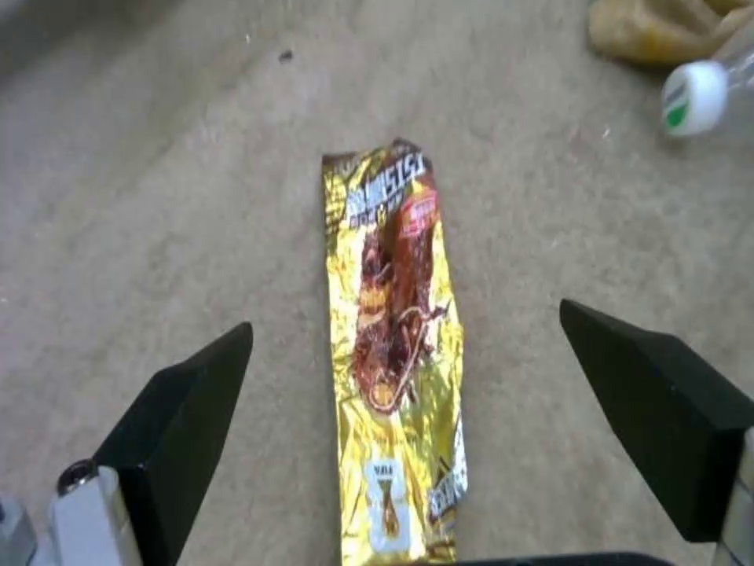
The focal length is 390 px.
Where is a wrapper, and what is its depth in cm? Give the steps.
Location: (393, 259)
Opposite edges: (330, 355), (462, 349)
Size in pixels = sqrt((462 - 330)^2 + (355 - 349)^2) = 132 px
Physical size ≈ 6.9 cm
Distance = focal length * physical size / size in pixels = 390 * 6.9 / 132 = 20.4 cm
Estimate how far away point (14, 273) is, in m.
0.25
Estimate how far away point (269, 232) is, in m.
0.25
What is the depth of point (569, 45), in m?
0.30
